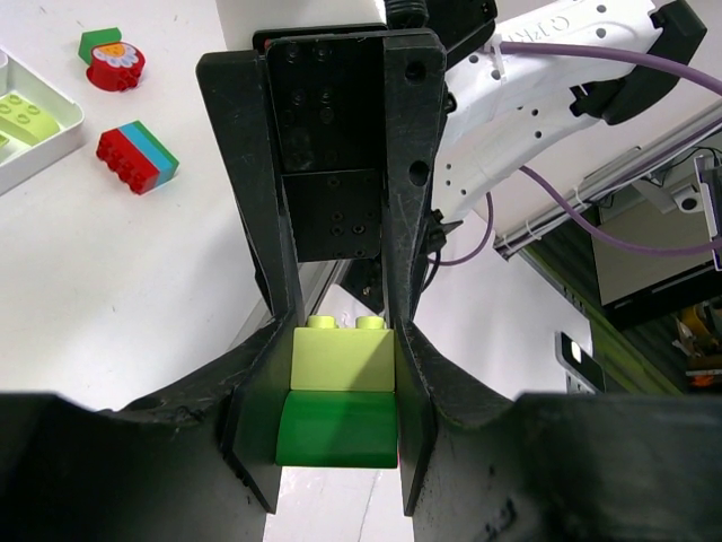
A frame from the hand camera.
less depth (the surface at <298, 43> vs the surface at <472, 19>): the surface at <298, 43>
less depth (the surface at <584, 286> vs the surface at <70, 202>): the surface at <70, 202>
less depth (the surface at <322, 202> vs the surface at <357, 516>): the surface at <322, 202>
